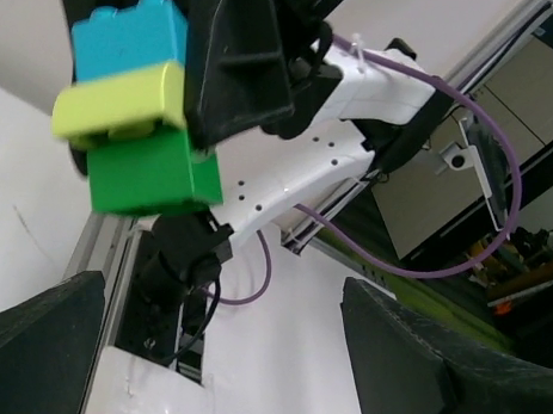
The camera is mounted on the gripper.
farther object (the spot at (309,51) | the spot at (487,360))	The spot at (309,51)
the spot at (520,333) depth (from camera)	409.9 centimeters
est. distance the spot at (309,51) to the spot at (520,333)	445.8 centimeters
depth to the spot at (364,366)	11.9 centimeters
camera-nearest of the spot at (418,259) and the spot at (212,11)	The spot at (212,11)
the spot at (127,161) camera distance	13.0 centimeters
